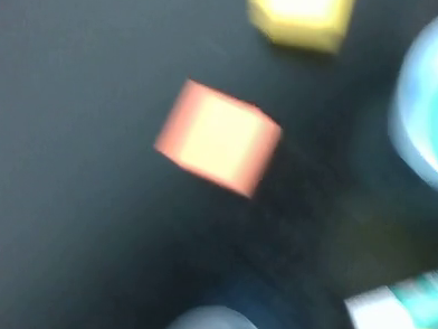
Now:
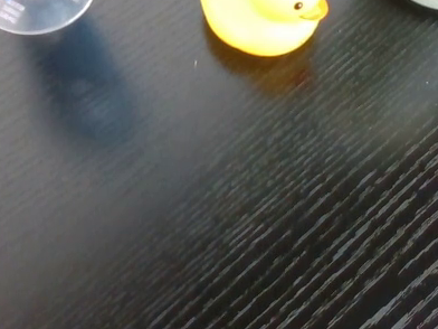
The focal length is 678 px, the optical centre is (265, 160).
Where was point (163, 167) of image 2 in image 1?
out of view
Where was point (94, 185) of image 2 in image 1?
out of view
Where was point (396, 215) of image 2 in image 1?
out of view
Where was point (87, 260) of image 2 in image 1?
out of view
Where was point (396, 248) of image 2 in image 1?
out of view
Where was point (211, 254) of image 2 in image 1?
out of view
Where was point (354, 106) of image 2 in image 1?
out of view
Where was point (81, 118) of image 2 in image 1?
out of view
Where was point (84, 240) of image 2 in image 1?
out of view
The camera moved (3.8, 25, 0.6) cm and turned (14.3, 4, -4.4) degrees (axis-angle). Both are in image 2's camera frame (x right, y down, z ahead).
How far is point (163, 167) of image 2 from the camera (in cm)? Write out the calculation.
In image 1: out of view, so can't triangulate
Estimated depth ≈ 25.4 cm
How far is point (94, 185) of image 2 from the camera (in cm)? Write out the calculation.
In image 1: out of view, so can't triangulate
Estimated depth ≈ 25.0 cm
